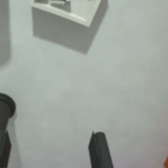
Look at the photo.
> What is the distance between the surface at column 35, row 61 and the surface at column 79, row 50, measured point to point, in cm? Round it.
About 11 centimeters.
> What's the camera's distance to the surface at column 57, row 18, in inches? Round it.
About 13 inches.
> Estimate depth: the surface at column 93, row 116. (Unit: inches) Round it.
About 20 inches.
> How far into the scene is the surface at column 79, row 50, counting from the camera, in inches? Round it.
About 15 inches.
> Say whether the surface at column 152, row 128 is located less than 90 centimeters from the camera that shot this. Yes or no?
Yes.
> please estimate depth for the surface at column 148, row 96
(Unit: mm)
About 506 millimeters.
